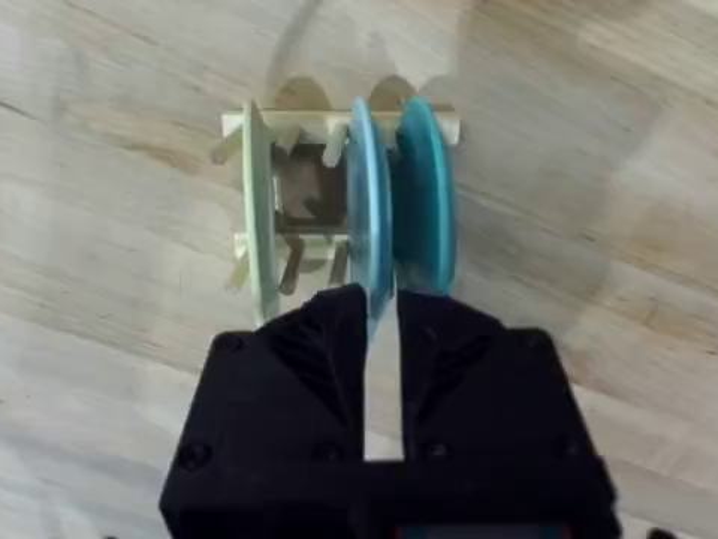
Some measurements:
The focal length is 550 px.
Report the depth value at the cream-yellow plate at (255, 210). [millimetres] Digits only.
207

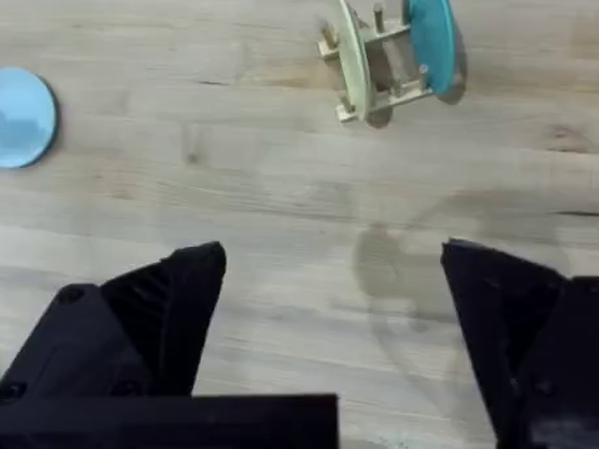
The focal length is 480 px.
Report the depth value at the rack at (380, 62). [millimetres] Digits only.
486

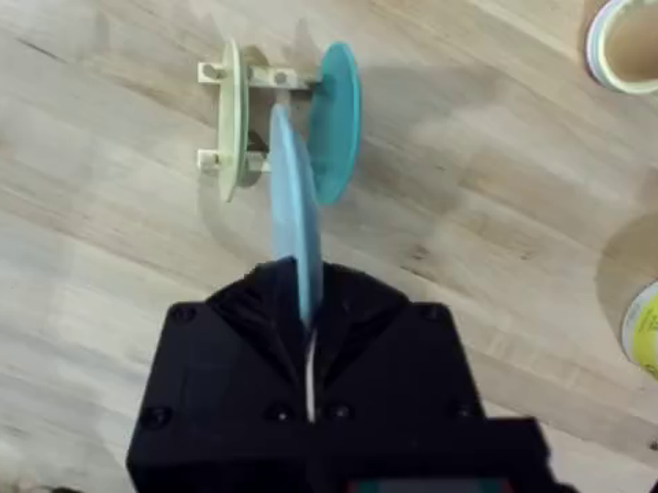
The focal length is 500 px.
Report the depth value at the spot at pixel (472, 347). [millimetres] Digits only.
501

